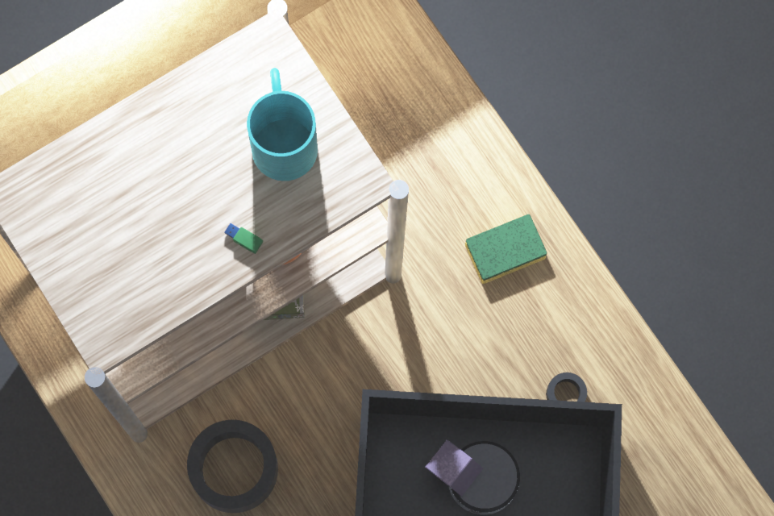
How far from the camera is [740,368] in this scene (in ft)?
9.983

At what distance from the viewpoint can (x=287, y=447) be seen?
225.1cm

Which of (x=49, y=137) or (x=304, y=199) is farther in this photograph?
(x=49, y=137)

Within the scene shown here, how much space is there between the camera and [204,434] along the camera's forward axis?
2205 mm

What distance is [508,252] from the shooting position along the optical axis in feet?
7.500

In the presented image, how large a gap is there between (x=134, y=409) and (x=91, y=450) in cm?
7.2

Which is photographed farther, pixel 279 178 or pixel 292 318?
pixel 292 318

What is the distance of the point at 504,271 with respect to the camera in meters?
2.281

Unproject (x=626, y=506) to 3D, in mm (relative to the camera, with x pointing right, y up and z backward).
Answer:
(288, -299, -2239)

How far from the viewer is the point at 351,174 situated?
193.4cm

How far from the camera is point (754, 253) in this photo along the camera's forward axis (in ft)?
10.137

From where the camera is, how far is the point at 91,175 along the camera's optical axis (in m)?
1.931

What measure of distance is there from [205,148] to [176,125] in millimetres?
39

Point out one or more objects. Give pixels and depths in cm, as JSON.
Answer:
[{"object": "mug", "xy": [282, 133], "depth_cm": 194.0}, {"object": "sponge", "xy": [505, 248], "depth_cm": 228.7}]

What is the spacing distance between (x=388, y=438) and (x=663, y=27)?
3.972 ft

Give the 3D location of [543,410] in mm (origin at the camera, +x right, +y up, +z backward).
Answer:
(183, -178, -2173)

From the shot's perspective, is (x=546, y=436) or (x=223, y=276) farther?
(x=546, y=436)

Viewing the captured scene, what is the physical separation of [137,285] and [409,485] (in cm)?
50.3
